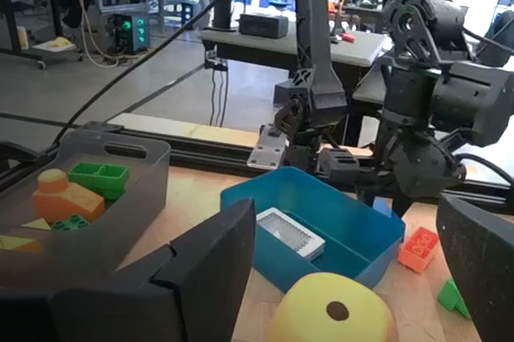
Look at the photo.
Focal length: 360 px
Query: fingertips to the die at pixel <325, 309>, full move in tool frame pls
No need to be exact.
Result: The fingertips need to go 0 mm to the left, 140 mm down and 103 mm forward.
